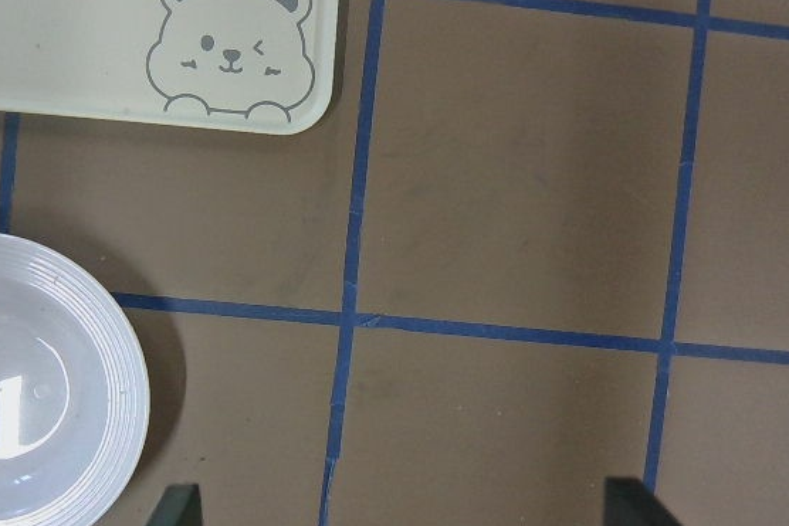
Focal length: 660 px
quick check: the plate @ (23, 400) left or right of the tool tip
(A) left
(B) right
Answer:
(A)
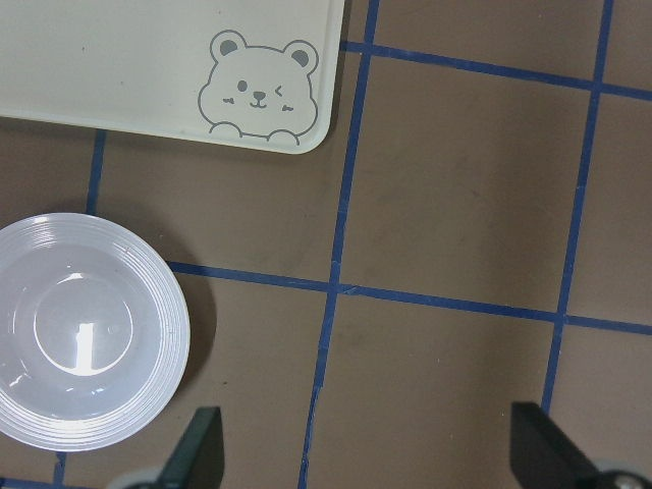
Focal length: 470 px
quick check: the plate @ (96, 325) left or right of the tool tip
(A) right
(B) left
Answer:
(B)
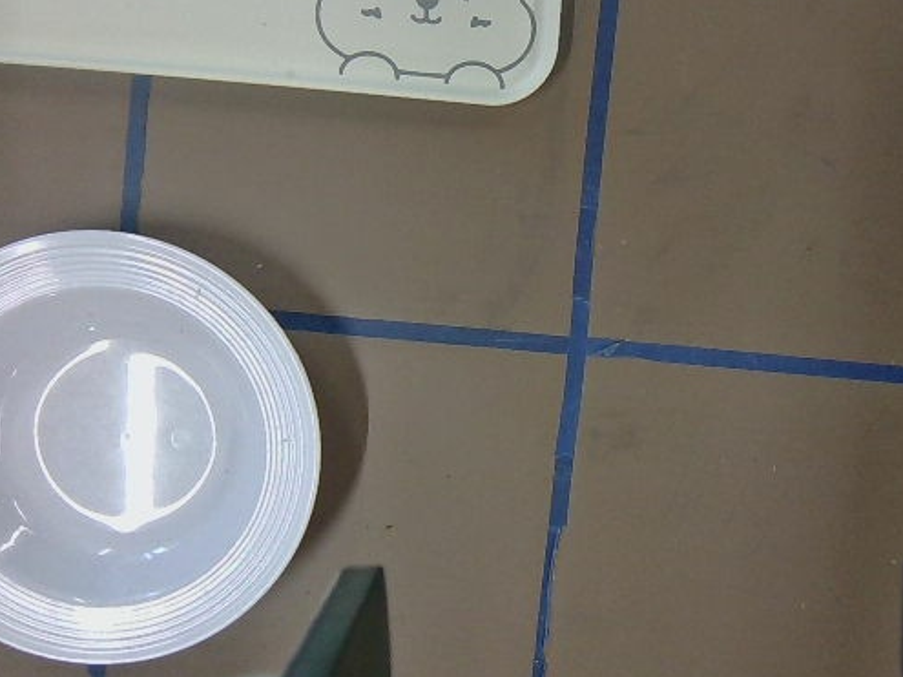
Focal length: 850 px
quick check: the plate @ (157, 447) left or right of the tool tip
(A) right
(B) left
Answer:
(B)
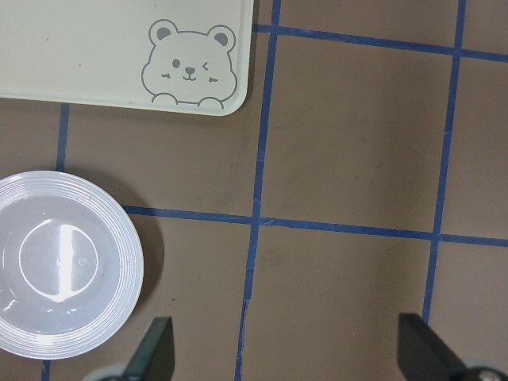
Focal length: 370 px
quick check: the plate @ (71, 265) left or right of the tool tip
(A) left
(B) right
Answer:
(A)
